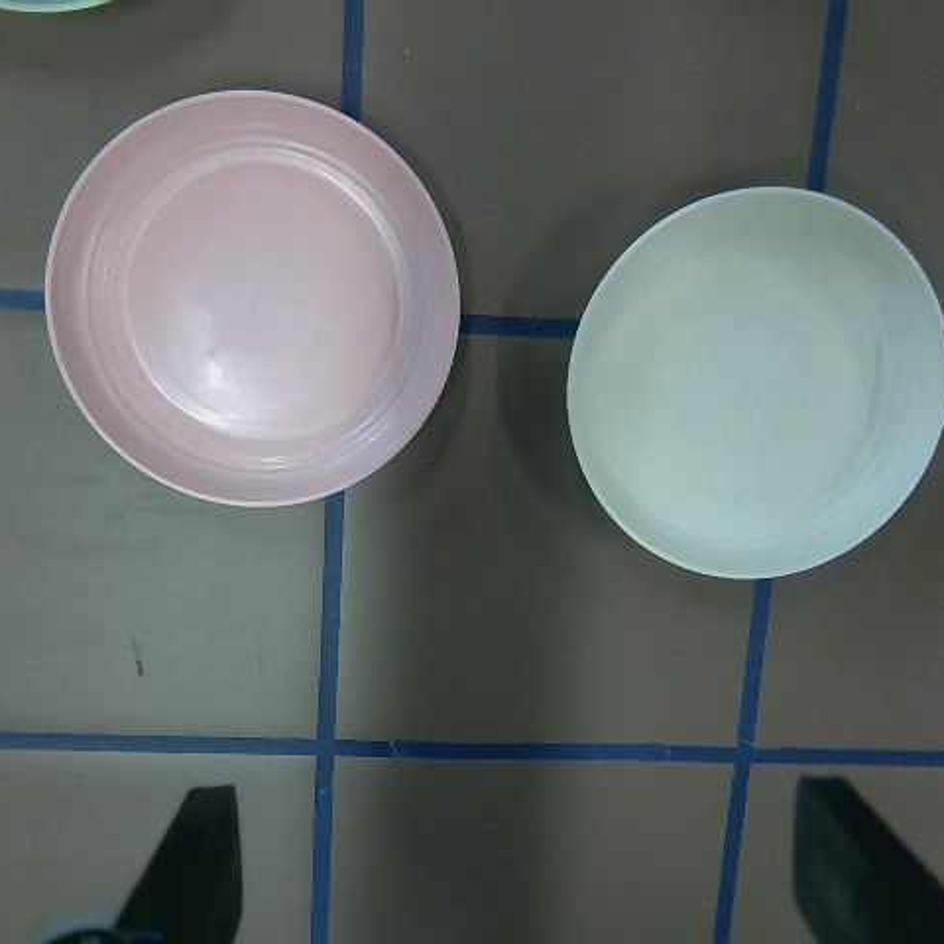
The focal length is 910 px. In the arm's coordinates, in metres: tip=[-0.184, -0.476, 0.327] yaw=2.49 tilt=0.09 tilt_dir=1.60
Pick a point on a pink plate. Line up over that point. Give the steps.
Pink plate: at (252, 295)
Spot straight below the gripper: (428, 472)
Gap right in the image ≈ -0.089 m
Gap up in the image ≈ 0.095 m
Image right, in the arm's axes = (cos(yaw), sin(yaw)) = (cos(2.49), sin(2.49)) = (-0.795, 0.606)
Image up, in the arm's axes = (-sin(yaw), cos(yaw)) = (-0.606, -0.795)
Move = gap right * image right + gap up * image up = -0.089 * (-0.795, 0.606) + 0.095 * (-0.606, -0.795) = (0.013, -0.129) m
Target = tip + move = (-0.184, -0.476) + (0.013, -0.129) = (-0.171, -0.605) m
Distance to move = sqrt(0.013^2 + (-0.129)^2) = 0.130 m
Lined up before moving (within 0.02 m)? 0.130 >= 0.02, so no
